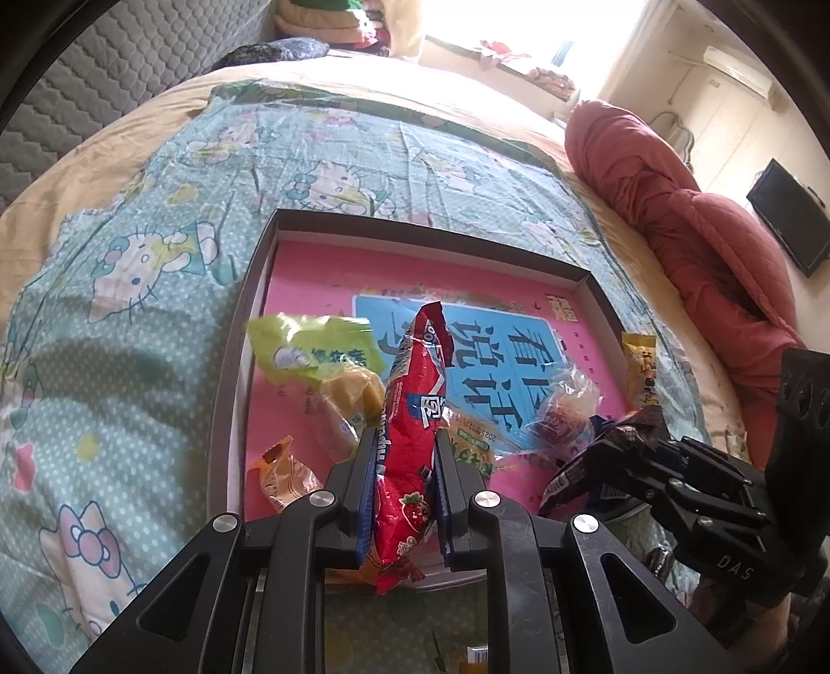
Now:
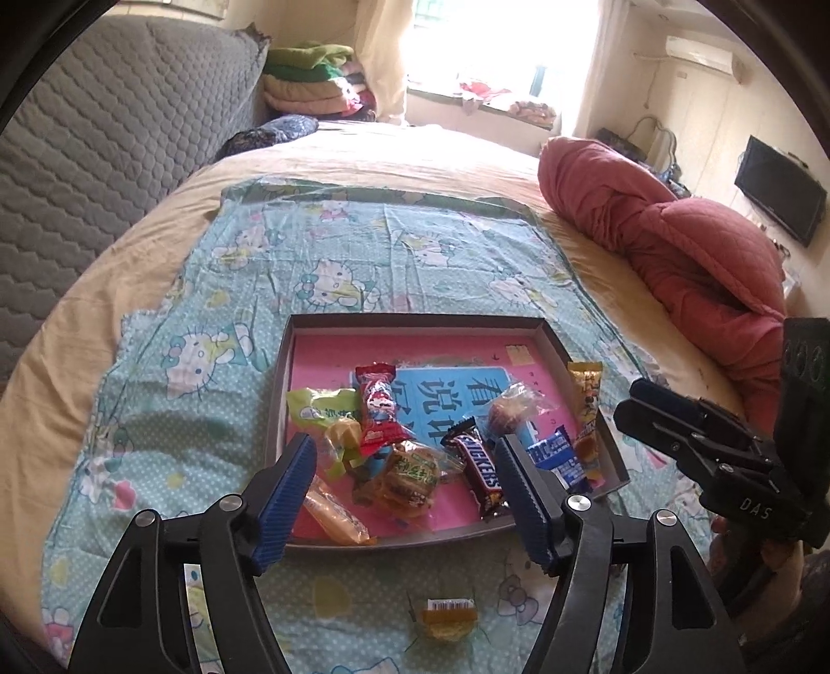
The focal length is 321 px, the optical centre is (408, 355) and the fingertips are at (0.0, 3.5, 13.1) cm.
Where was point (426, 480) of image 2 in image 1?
[480, 469]
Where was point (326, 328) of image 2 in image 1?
[323, 235]
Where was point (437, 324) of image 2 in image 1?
[469, 251]
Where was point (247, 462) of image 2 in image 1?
[188, 424]
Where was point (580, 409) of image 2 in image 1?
[637, 392]
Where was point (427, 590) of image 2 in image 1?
[459, 628]
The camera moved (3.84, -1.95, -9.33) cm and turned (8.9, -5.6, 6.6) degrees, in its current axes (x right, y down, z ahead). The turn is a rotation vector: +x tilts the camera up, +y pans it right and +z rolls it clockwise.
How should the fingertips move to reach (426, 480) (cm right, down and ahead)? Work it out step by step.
In image 1: (480, 469)
Lens distortion: small
Without the rotation = (480, 469) rotated by (-8.9, 5.6, -6.6) degrees = (537, 521)
Disparity in x = 537 − 426 = 111 px
Pixels from centre = 537 − 408 = 129 px
Depth = (focal length × move right − pixels from centre × move ahead) / disparity = (321 × 3.84 − 129 × (-9.33)) / 111 = (1232.64 − (-1203.57)) / 111 = 2436.21 / 111 = 21.9 cm
Right of the camera ≈ 1.3 cm
Down from the camera ≈ 9.0 cm
From the fingertips = (right, down, depth) − fingertips = (1.3, 9.0, 21.9) − (0.0, 3.5, 13.1) = (1.3, 5.5, 8.8) cm
Is that point where the fingertips would close? no
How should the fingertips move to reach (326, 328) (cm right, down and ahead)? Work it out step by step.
In image 1: (323, 235)
Lens distortion: too large to triangulate
Estimated depth ≈ 32.9 cm
Right of the camera ≈ -8.7 cm
Down from the camera ≈ -2.8 cm
From the fingertips = (right, down, depth) − fingertips = (-8.7, -2.8, 32.9) − (0.0, 3.5, 13.1) = (-8.7, -6.3, 19.8) cm
Is that point where the fingertips would close? no
